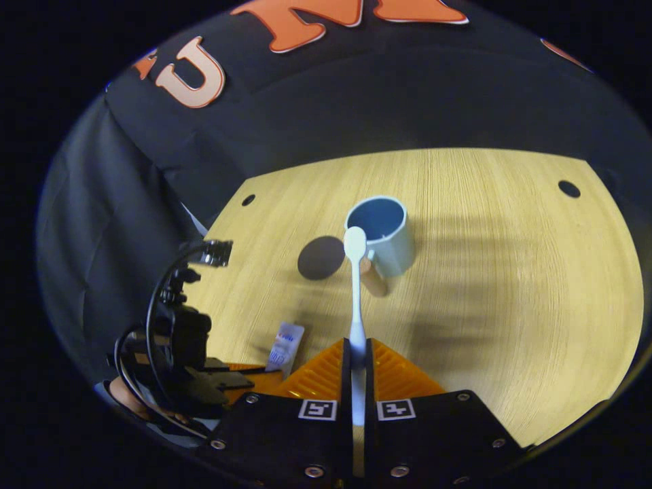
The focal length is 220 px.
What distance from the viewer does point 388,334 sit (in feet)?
0.82

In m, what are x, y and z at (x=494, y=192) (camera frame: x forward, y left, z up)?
(0.299, -0.301, 0.112)

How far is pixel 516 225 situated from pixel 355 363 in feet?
1.11

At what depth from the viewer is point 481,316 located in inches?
8.06

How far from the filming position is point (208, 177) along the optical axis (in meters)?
0.75

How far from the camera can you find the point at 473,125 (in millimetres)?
315

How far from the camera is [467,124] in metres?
0.32

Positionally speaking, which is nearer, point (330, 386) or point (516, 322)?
point (330, 386)

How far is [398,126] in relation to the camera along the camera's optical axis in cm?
40.3

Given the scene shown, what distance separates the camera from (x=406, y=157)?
0.45 meters

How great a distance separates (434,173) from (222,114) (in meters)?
0.62

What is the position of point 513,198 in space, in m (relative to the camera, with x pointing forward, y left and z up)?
(0.272, -0.329, 0.098)

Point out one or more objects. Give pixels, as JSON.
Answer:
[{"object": "toothbrush", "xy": [357, 286]}, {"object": "cup", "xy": [384, 235]}]

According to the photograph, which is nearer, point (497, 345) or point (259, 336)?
point (497, 345)

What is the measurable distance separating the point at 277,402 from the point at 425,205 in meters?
0.39

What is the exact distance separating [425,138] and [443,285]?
378mm

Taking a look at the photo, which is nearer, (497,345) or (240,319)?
(497,345)

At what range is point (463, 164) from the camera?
1.189 feet
